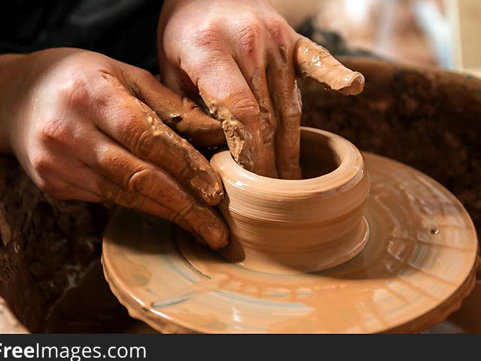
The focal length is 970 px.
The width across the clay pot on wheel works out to 12 cm.
